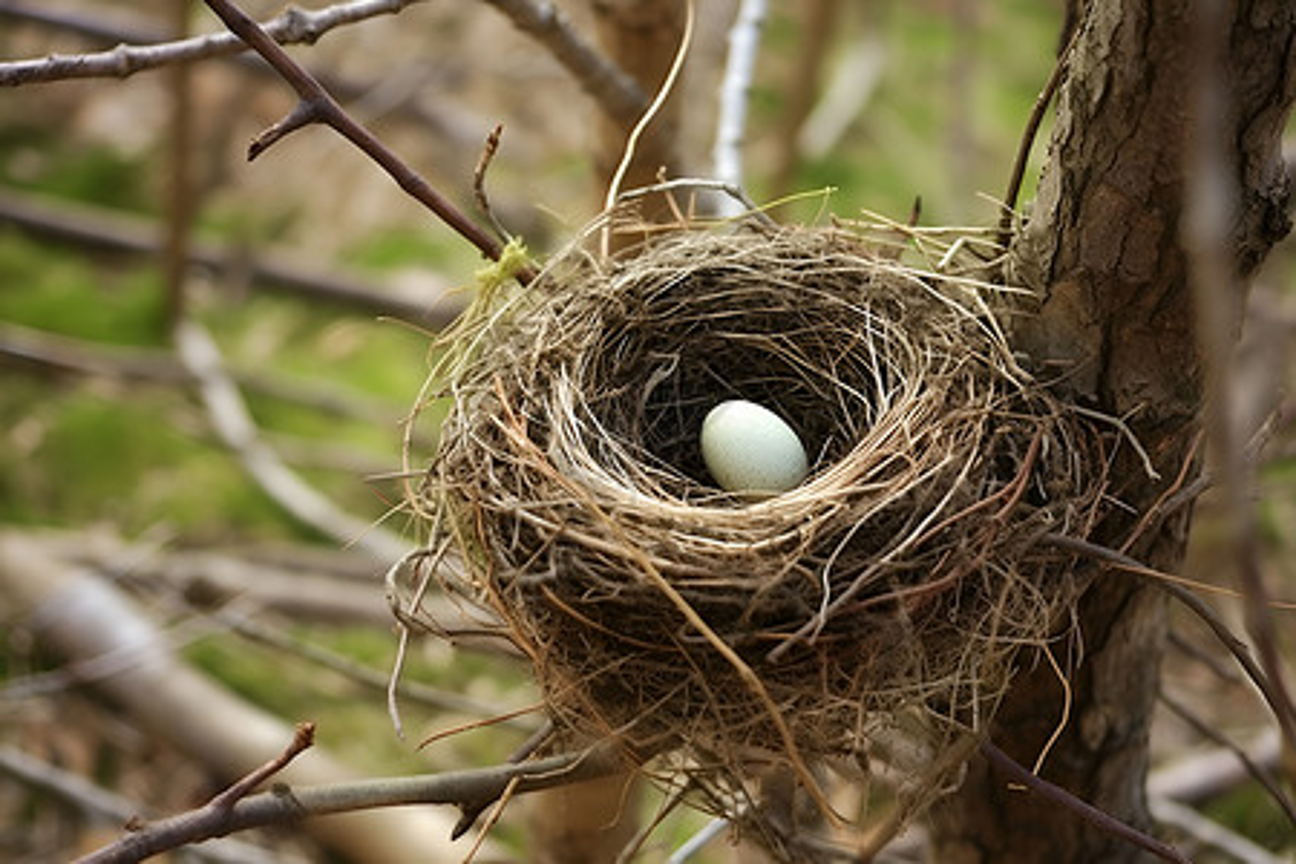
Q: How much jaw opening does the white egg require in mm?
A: 19 millimetres
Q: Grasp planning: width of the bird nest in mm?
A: 119 millimetres
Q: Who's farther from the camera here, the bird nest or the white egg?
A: the white egg
